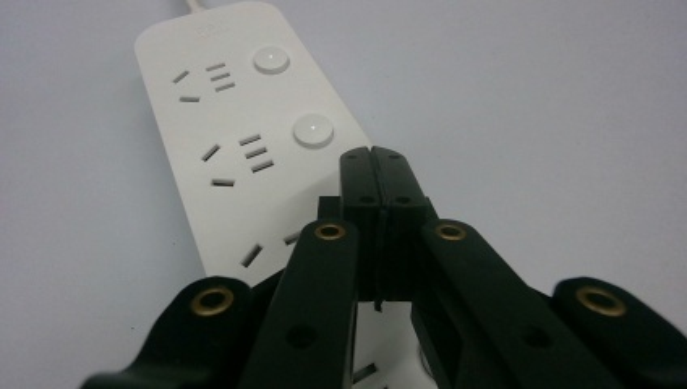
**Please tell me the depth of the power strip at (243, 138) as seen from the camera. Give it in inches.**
Maybe 5.0 inches.

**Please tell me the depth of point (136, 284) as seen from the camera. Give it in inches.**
Maybe 5.1 inches.

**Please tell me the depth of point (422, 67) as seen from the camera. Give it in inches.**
Maybe 7.7 inches.

